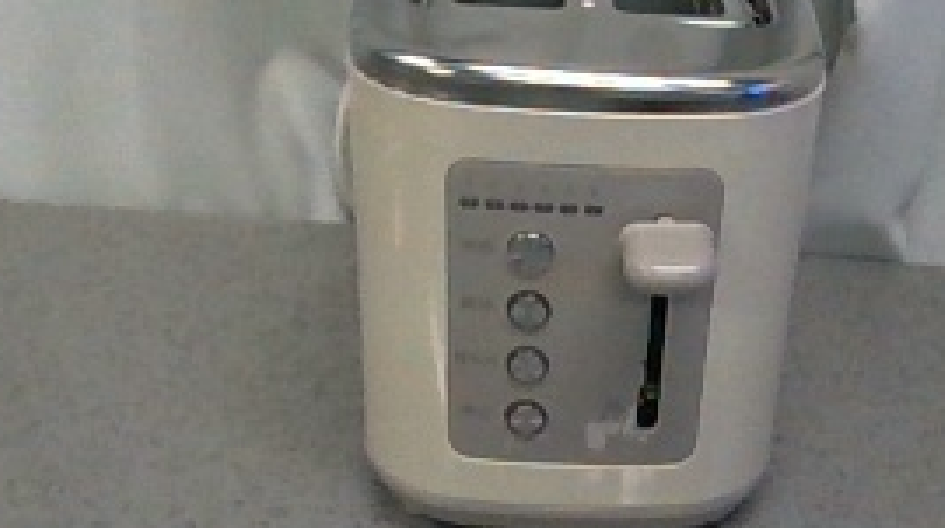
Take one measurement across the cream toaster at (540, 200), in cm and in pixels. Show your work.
Real size ~ 14.4 cm
Opposite edges: (352, 187), (802, 219)
Size in pixels = sqrt((802 - 352)**2 + (219 - 187)**2) = 451 px
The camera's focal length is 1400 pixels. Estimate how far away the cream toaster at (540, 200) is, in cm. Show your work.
Distance = focal length * real size / size in pixels = 1400 * 14.4 / 451 = 44.7 cm
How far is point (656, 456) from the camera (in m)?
0.479
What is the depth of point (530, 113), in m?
0.412
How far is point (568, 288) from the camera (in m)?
0.441
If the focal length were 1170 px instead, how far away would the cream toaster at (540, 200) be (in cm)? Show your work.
Distance = focal length * real size / size in pixels = 1170 * 14.4 / 451 = 37.4 cm
